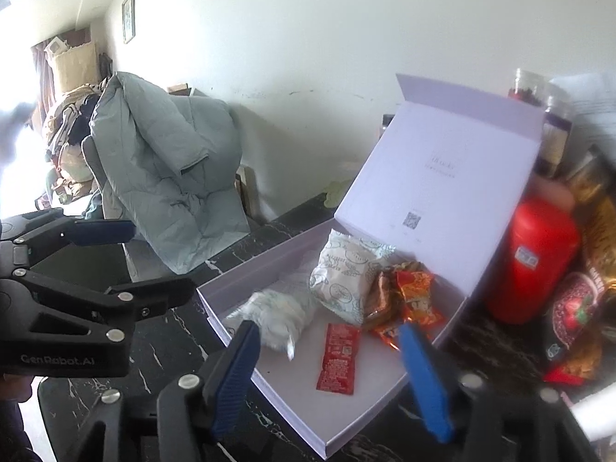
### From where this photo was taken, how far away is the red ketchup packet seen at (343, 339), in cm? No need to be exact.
30 cm.

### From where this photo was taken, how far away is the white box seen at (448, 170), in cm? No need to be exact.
34 cm.

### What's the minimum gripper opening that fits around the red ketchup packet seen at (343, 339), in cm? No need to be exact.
3 cm.

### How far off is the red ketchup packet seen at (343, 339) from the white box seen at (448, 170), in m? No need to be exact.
0.25 m.

